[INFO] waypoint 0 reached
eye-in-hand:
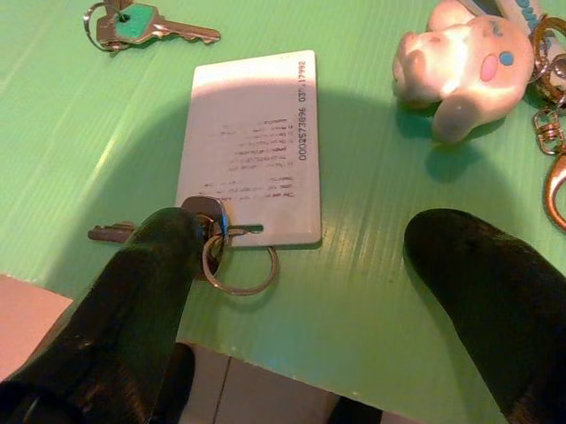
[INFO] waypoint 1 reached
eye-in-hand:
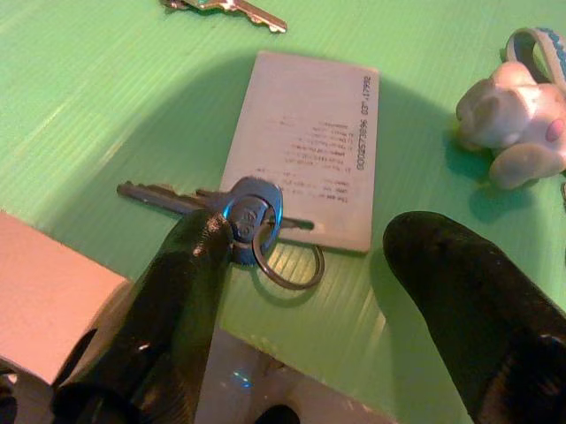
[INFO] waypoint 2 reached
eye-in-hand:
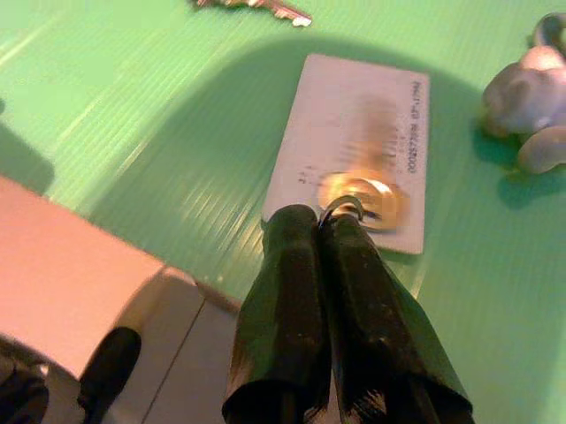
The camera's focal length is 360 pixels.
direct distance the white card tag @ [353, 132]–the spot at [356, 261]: 6.6 cm
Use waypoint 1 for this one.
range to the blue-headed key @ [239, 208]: 10.5 cm
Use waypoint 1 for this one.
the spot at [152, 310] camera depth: 6.1 cm
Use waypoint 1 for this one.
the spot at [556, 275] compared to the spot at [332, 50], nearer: the spot at [556, 275]
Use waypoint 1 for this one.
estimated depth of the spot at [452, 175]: 12.4 cm
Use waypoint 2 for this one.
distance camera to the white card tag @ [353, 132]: 12.3 cm
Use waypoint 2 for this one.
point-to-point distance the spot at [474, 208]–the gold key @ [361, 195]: 4.1 cm
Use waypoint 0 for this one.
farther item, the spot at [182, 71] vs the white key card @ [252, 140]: the spot at [182, 71]
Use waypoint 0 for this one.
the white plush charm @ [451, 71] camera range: 10.4 cm
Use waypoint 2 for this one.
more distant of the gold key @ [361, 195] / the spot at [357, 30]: the spot at [357, 30]
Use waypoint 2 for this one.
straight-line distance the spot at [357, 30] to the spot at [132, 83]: 9.9 cm
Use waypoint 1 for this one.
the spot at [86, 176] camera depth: 11.5 cm
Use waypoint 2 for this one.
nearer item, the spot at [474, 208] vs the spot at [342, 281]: the spot at [342, 281]
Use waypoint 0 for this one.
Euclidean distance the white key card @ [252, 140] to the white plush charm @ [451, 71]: 6.5 cm
